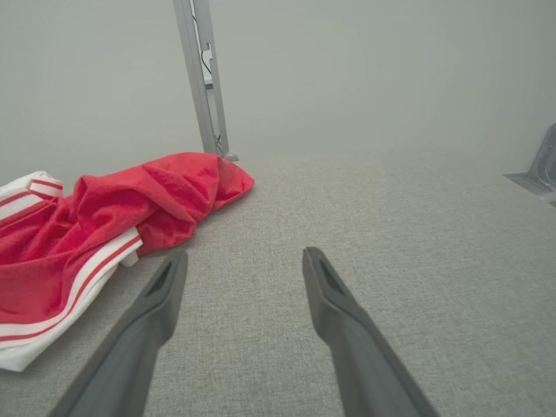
> Which is the closer of the two, the garment seen at column 103, row 232 or pixel column 171, row 264?
pixel column 171, row 264
> What's the distance from my viewpoint to pixel column 549, row 136, in mm? Roughly is fine. Write numbers in words.
nine hundred millimetres
> Find the distance between pixel column 435, row 166 and the camera. Give it in mm. Roughly is fine. Write numbers in words.
four hundred six millimetres
> I'd like the distance from the camera to pixel column 364, row 255. Give it in mm. Roughly is fine. Write numbers in words.
two hundred fifty-three millimetres
> How far off is pixel column 45, row 29 from whoever took this picture, in mm? Roughly is fine. Write numbers in words.
five hundred thirty-four millimetres
> In this picture, how far from the camera is pixel column 69, row 22, in mm? Roughly is fine. Write numbers in words.
five hundred thirty-nine millimetres
